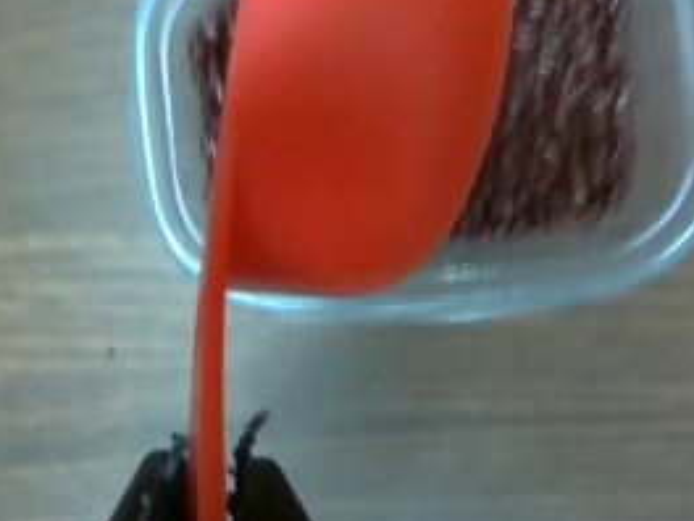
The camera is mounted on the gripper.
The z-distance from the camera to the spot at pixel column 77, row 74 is 12 inches.
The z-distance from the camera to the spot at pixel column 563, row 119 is 11 inches.
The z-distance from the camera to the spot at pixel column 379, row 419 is 13 inches.
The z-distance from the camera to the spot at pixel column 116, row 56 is 12 inches.
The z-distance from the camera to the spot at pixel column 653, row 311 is 12 inches.
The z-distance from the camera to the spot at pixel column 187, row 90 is 10 inches.
